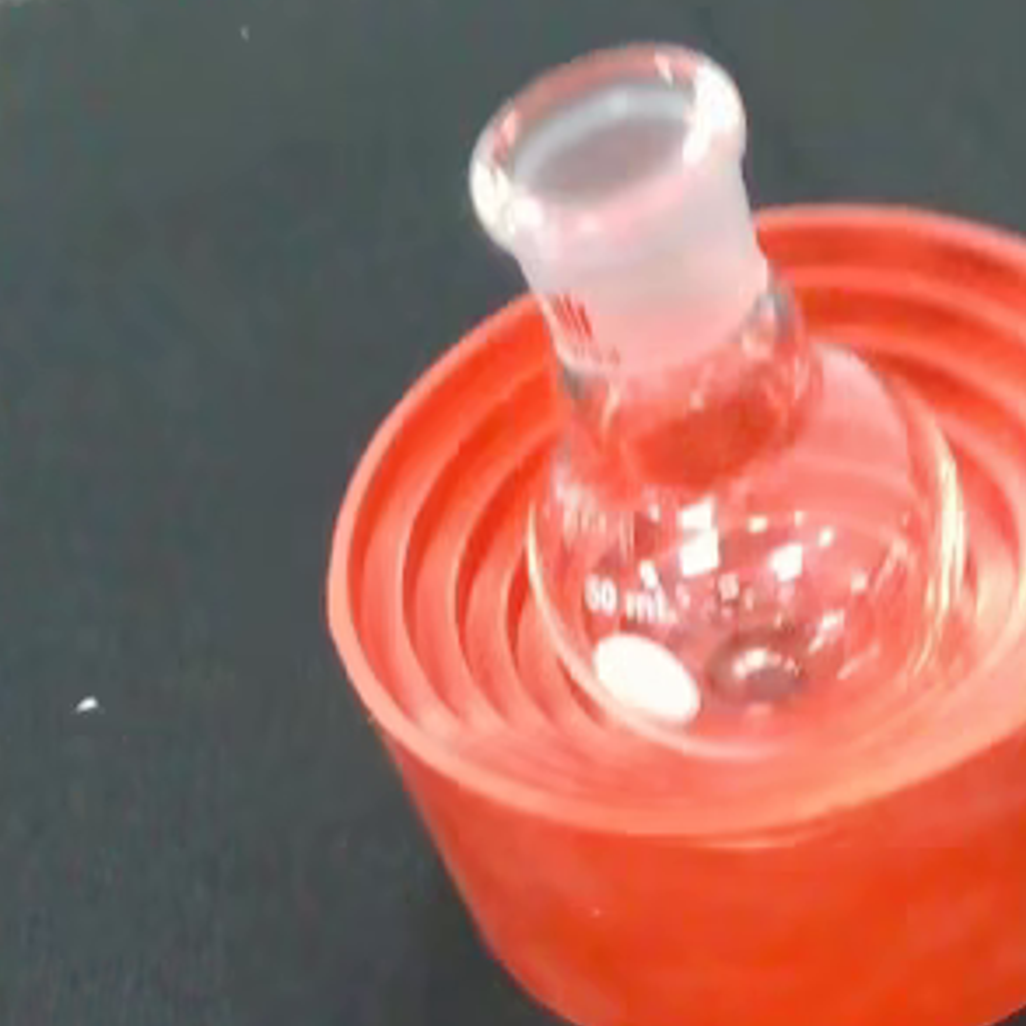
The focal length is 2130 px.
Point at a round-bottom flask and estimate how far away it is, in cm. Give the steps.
Position in the image: (751, 513)
Opposite edges: (534, 85), (835, 725)
Span in pixels = √((835 - 534)² + (725 - 85)²) = 707 px
Actual span ≈ 7.3 cm
Distance = focal length · actual span / span in pixels = 2130 · 7.3 / 707 = 22.0 cm
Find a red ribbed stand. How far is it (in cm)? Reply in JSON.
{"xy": [845, 905], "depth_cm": 21.9}
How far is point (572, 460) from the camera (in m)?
0.230
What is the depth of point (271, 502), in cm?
33.3
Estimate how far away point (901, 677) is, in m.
0.231
